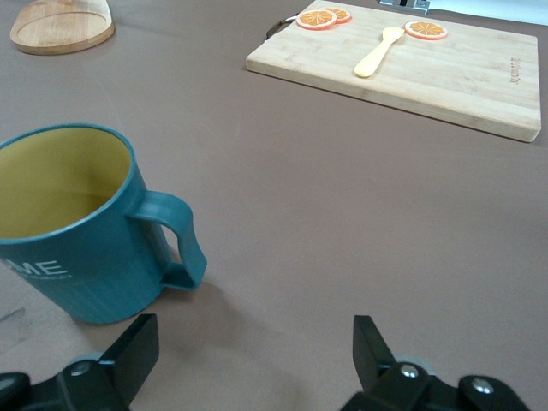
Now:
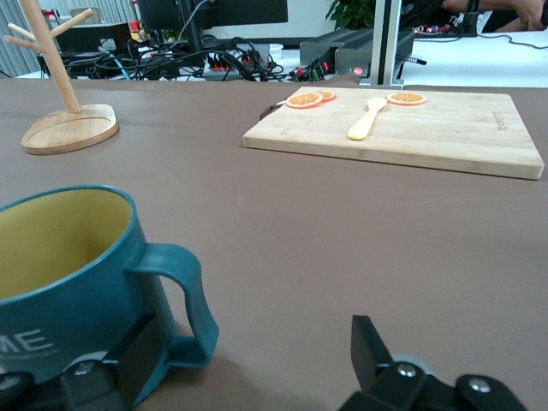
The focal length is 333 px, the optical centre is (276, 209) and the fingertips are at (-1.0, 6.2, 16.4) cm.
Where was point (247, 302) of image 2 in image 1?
[235, 236]
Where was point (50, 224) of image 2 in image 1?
[53, 158]
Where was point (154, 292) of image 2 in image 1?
[151, 230]
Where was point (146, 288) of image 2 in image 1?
[144, 228]
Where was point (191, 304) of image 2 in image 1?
[182, 246]
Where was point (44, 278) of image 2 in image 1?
[49, 209]
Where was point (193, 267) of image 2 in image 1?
[185, 216]
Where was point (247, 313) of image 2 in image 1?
[234, 246]
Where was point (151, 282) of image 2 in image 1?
[148, 223]
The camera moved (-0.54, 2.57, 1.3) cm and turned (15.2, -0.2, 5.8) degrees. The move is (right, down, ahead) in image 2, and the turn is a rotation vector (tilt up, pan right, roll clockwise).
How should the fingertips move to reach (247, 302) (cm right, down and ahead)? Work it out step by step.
In image 1: (235, 236)
Lens distortion: small
Corrected for the turn = (235, 236) rotated by (-15.2, 0.2, -5.8) degrees = (242, 333)
Parallax in y = 333 - 302 = 31 px
Pixels from centre = 333 - 209 = 124 px
Depth = (focal length · move down - pixels from centre · move ahead) / parallax = (333 · 2.57 - 124 · 1.3) / 31 = (855.81 - 161.2) / 31 = 694.61 / 31 = 22.4 cm
Right of the camera = (x - centre x) · depth / focal length = (247 - 276) · 22.4 / 333 = -2.0 cm
Down from the camera = (y - centre y) · depth / focal length = (302 - 209) · 22.4 / 333 = 6.3 cm
From the fingertips = (right, down, depth) - fingertips = (-2.0, 6.3, 22.4) - (-1.0, 6.2, 16.4) = (-1.0, 0.1, 6.0) cm
Between the fingers? no
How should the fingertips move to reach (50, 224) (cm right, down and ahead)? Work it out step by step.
In image 1: (53, 158)
Lens distortion: small
Corrected for the turn = (53, 158) rotated by (-15.2, 0.2, -5.8) degrees = (54, 270)
Parallax in y = 270 - 224 = 46 px
Pixels from centre = 270 - 209 = 61 px
Depth = (focal length · move down - pixels from centre · move ahead) / parallax = (333 · 2.57 - 61 · 1.3) / 46 = (855.81 - 79.3) / 46 = 776.51 / 46 = 16.9 cm
Right of the camera = (x - centre x) · depth / focal length = (50 - 276) · 16.9 / 333 = -11.5 cm
Down from the camera = (y - centre y) · depth / focal length = (224 - 209) · 16.9 / 333 = 0.8 cm
From the fingertips = (right, down, depth) - fingertips = (-11.5, 0.8, 16.9) - (-1.0, 6.2, 16.4) = (-10.5, -5.4, 0.5) cm
Between the fingers? no
